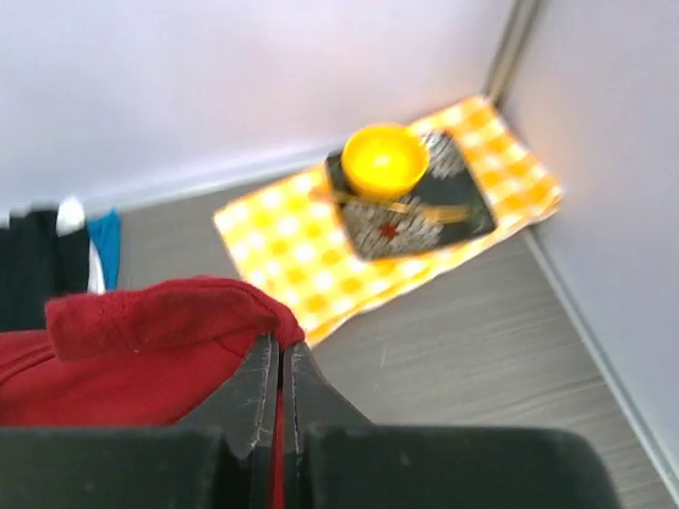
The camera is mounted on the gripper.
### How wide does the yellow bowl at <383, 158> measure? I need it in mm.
112 millimeters

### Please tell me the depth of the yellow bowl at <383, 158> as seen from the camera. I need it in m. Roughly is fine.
0.65 meters

